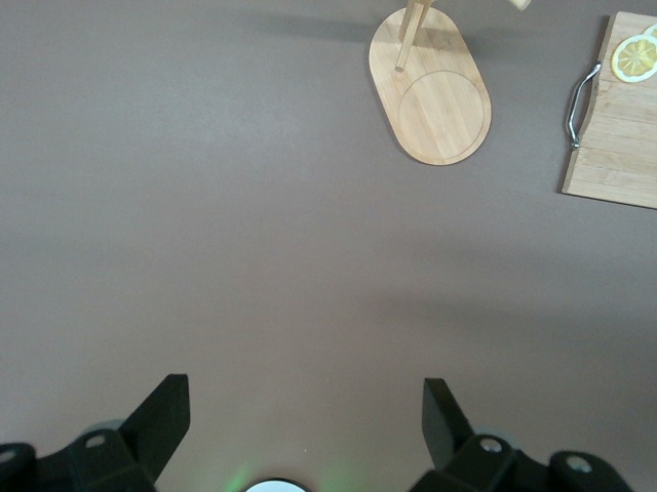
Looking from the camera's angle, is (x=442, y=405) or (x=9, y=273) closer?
(x=442, y=405)

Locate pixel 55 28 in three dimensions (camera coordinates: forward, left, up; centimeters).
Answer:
(56.4, 39.3, 31.8)

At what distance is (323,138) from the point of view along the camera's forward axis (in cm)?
57.6

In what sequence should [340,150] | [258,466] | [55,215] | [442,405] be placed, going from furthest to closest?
[258,466], [55,215], [340,150], [442,405]

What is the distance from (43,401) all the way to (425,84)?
0.803 metres

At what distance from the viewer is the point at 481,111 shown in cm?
55.0

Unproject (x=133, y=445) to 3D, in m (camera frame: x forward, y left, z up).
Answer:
(0.114, 0.057, -0.056)

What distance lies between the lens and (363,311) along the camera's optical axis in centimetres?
62.2

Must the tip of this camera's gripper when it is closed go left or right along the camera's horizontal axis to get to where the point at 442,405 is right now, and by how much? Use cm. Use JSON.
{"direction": "right", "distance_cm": 4.6}

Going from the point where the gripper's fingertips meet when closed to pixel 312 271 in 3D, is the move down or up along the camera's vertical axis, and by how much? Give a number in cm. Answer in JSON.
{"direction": "up", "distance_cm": 3.0}

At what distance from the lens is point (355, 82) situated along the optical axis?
22.03 inches

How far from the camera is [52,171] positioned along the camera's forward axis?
0.603 m

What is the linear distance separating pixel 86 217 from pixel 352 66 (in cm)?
46.3

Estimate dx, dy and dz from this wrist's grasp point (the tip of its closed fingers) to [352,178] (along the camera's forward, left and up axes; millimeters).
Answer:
(421, -41, 167)

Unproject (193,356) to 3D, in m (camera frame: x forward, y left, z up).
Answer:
(0.649, 0.226, -0.173)

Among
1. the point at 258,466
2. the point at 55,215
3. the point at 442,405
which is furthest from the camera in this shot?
the point at 258,466

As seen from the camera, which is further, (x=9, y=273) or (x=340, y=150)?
(x=9, y=273)

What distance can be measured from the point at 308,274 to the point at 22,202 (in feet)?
1.509

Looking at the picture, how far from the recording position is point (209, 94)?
571 mm

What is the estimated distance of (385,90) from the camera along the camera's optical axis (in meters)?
0.551

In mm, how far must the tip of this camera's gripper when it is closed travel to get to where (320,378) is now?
504

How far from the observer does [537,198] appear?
0.577 meters

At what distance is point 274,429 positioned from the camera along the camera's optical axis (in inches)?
26.29

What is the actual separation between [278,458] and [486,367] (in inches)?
14.96

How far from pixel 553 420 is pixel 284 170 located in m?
0.587

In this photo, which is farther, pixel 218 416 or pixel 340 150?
pixel 218 416

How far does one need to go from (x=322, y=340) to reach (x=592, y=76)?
540 millimetres
